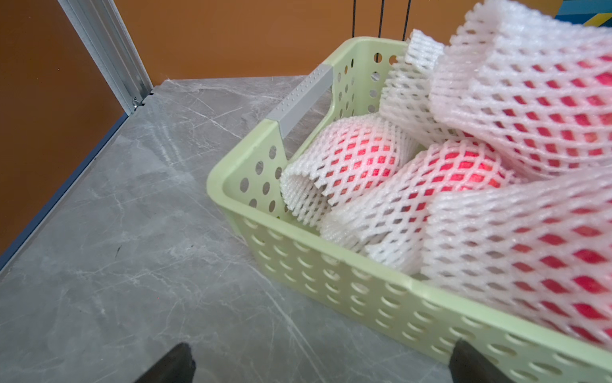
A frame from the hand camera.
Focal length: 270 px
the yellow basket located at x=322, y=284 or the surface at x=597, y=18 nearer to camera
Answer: yellow basket located at x=322, y=284
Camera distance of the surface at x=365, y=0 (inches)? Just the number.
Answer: 14.3
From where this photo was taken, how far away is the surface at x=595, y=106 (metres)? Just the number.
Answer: 0.108
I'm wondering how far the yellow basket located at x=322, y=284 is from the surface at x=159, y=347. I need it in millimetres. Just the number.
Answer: 110
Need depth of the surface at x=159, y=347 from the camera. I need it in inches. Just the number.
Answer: 6.4
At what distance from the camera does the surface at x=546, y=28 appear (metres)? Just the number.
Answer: 0.114
